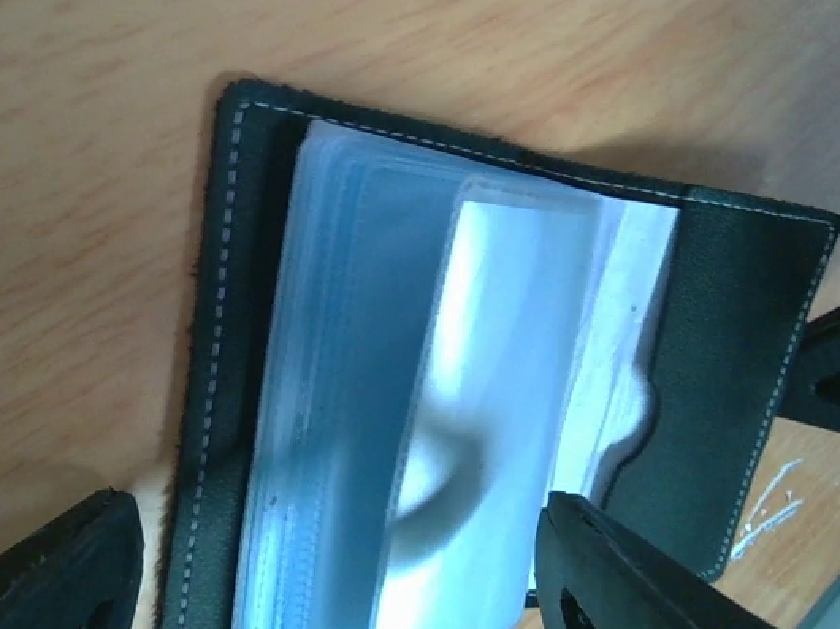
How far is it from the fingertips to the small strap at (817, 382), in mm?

About 145 millimetres.

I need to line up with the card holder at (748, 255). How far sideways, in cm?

9.4 centimetres to the right.

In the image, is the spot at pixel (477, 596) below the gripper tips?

Yes.

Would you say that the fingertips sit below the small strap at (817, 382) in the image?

Yes.

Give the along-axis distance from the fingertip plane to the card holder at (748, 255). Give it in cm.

About 6.3 centimetres.

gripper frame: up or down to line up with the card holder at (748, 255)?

Up.

